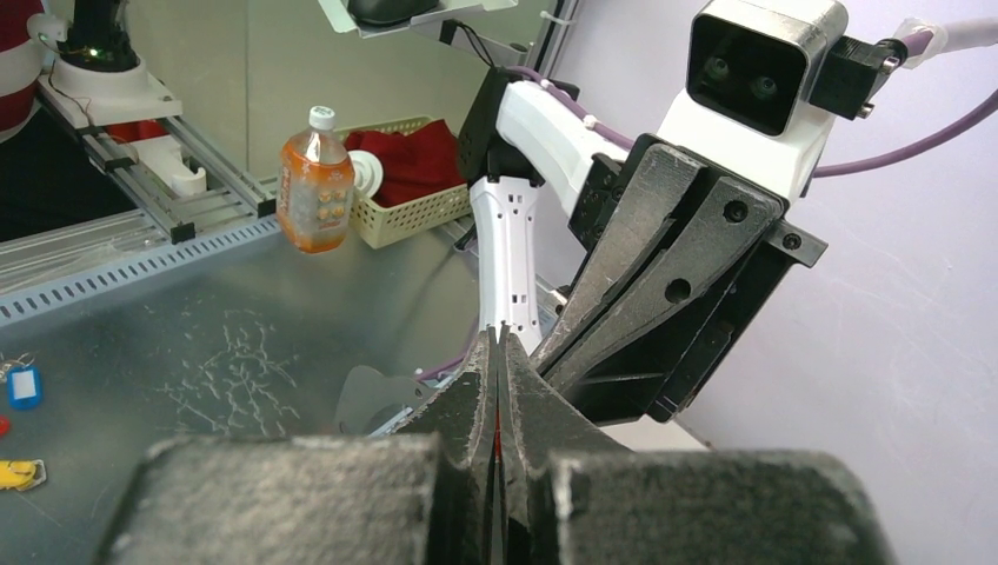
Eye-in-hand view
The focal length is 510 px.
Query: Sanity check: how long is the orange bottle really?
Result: 19.9 cm
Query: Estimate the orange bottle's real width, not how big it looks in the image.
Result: 9.7 cm
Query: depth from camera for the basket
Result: 74.8 cm
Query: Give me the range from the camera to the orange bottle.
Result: 63.7 cm
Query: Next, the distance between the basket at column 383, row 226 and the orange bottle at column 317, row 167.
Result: 14.0 cm
